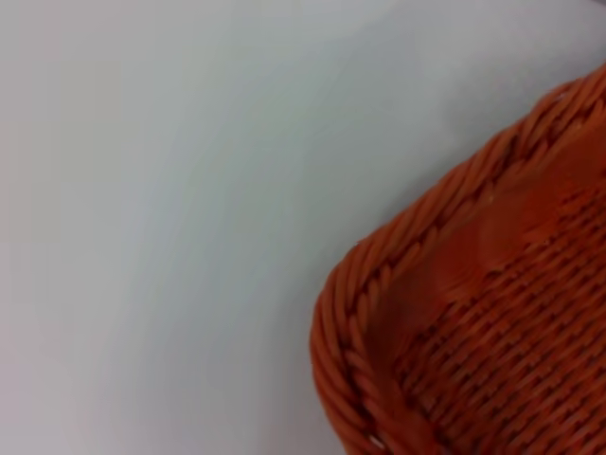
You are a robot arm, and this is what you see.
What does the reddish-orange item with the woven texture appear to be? A woven basket
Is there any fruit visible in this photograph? No, there is no fruit visible.
Relative to the camera, is pixel (426, 89) farther off than pixel (141, 312)? Format: JSON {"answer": true}
Compare the depth of pixel (129, 354) and the orange basket located at (473, 323); which is closer to the camera? Format: JSON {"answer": "pixel (129, 354)"}
Which one is deeper in the image, pixel (172, 253) or pixel (213, 37)? Format: JSON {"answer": "pixel (213, 37)"}
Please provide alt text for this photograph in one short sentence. A corner of a woven object with a braided rim rests against a plain, pale surface.
